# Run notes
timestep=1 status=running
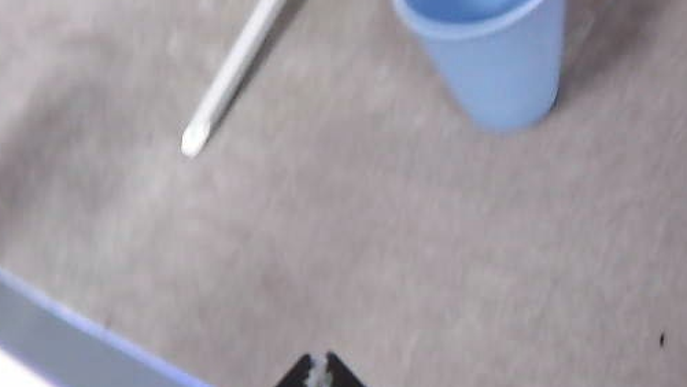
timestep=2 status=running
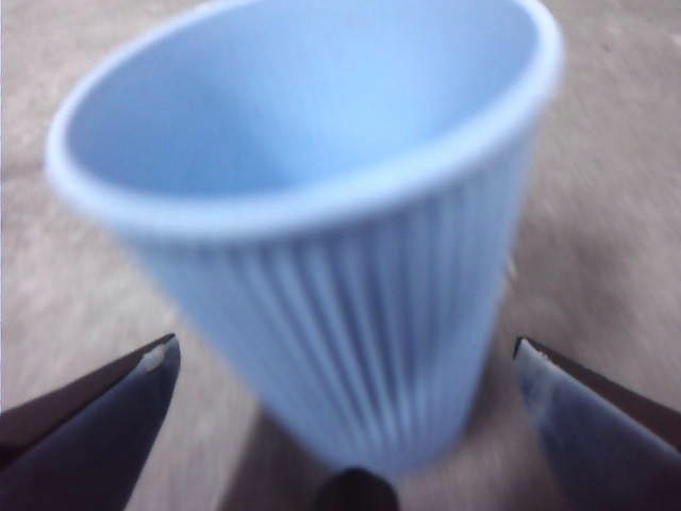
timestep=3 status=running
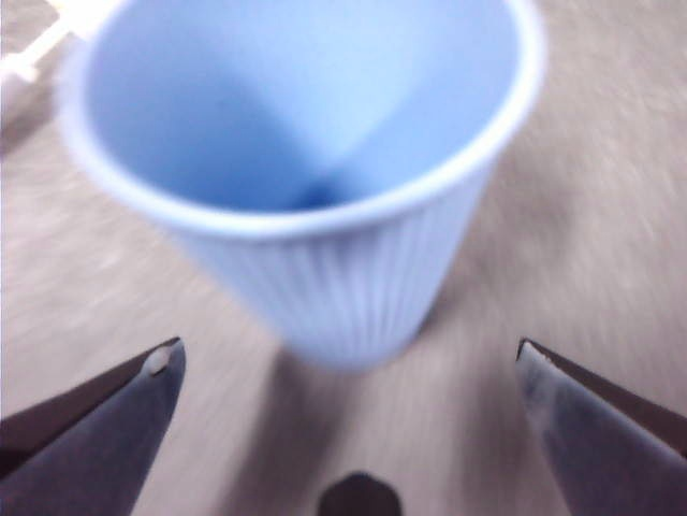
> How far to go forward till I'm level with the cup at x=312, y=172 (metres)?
0.027
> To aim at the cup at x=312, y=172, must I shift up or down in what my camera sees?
up
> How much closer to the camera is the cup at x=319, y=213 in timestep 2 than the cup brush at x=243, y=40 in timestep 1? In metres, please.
0.436
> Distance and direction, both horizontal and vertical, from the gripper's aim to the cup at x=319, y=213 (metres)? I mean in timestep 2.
left by 0.003, then up by 0.058
